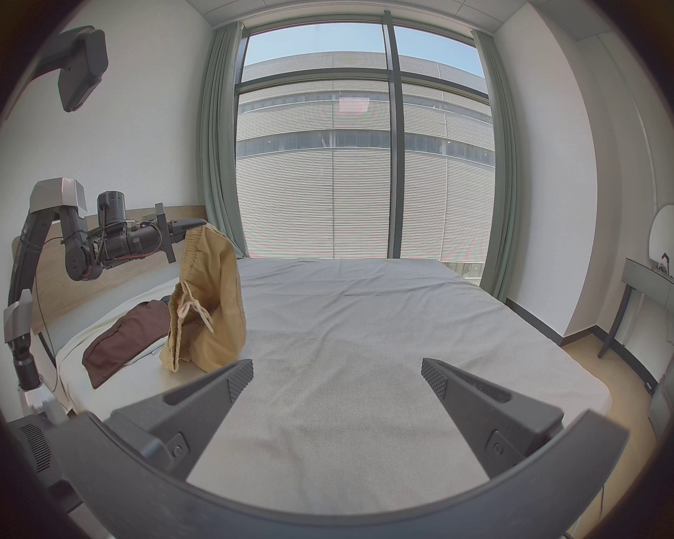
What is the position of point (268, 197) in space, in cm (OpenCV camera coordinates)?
(-57.8, -61.3, 143.5)

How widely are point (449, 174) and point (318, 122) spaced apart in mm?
1181

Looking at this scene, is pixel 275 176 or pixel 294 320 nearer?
pixel 294 320

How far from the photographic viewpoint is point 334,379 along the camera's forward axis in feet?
1.245

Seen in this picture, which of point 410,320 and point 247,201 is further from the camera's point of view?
point 247,201

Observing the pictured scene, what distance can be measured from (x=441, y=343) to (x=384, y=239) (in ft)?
3.931

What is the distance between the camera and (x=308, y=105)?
122.2cm

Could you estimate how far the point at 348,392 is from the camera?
0.344 m

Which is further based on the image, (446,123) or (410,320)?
(446,123)

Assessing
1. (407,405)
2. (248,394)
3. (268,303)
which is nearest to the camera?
(407,405)

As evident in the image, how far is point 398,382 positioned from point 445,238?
1436 mm

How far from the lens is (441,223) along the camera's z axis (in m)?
1.383

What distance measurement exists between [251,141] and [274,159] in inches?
11.49

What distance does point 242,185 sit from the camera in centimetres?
139.0

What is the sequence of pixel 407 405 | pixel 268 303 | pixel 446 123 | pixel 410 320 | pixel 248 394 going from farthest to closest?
pixel 446 123 → pixel 268 303 → pixel 410 320 → pixel 248 394 → pixel 407 405

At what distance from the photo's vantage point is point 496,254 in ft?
4.122

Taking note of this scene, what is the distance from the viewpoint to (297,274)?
107.9cm

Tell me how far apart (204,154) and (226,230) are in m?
0.677

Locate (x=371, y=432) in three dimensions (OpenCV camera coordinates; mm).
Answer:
(65, 293, 255)

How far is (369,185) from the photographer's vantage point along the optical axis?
56.40 inches

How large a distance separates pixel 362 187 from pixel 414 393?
1.469m

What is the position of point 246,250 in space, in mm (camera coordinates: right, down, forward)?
(-785, -168, 1484)

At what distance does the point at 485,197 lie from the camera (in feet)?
4.174
